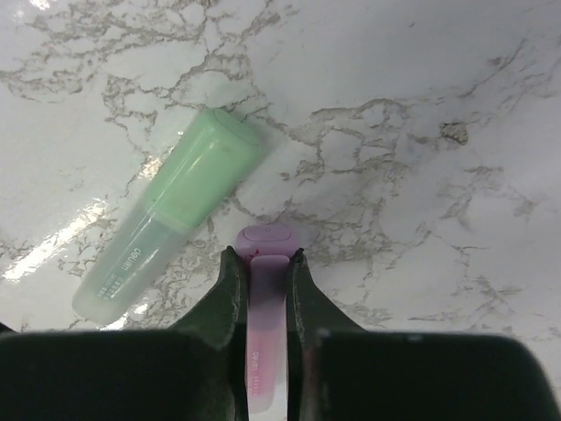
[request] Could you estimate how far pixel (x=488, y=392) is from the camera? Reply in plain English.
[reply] The estimated depth of pixel (x=488, y=392) from the camera is 3.1 cm.
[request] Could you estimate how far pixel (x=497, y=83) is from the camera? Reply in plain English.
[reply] The estimated depth of pixel (x=497, y=83) from the camera is 12.3 cm.
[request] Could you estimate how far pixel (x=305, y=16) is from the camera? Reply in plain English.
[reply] The estimated depth of pixel (x=305, y=16) from the camera is 11.1 cm.
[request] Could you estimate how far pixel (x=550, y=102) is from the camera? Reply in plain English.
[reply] The estimated depth of pixel (x=550, y=102) from the camera is 12.7 cm.
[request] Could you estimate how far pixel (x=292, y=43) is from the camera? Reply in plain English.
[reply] The estimated depth of pixel (x=292, y=43) from the camera is 11.5 cm.
